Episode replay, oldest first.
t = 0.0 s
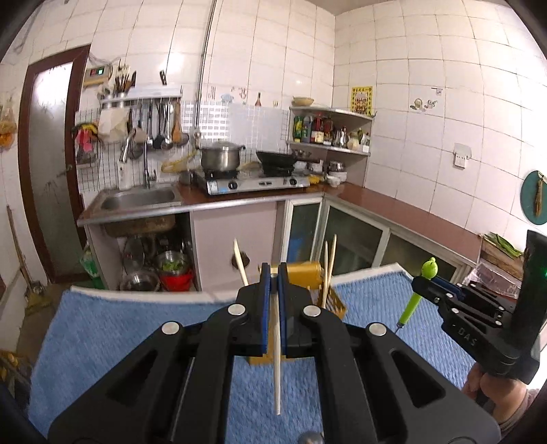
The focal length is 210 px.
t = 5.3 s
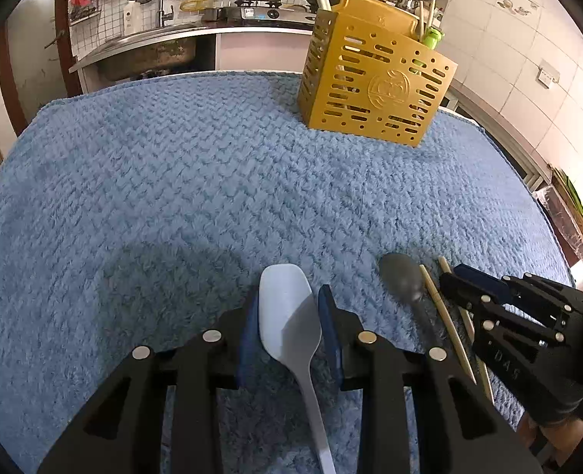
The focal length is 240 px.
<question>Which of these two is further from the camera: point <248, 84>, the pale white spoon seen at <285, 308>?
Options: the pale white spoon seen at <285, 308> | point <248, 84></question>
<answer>point <248, 84></answer>
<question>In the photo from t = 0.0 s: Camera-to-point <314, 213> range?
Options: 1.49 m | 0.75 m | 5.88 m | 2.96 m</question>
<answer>1.49 m</answer>
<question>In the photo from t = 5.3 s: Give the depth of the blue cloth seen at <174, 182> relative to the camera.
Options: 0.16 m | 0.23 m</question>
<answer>0.16 m</answer>
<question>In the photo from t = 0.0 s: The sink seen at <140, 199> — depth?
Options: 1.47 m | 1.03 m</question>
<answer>1.03 m</answer>
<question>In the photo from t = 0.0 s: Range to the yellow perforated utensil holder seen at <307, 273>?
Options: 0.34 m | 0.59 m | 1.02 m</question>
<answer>0.34 m</answer>
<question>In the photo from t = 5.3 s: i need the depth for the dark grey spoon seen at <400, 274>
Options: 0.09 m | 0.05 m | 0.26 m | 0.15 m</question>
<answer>0.15 m</answer>
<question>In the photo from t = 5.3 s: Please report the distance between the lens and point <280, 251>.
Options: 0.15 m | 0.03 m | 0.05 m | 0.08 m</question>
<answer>0.15 m</answer>
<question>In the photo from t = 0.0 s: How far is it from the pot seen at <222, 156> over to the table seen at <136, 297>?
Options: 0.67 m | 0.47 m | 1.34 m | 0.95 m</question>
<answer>0.95 m</answer>
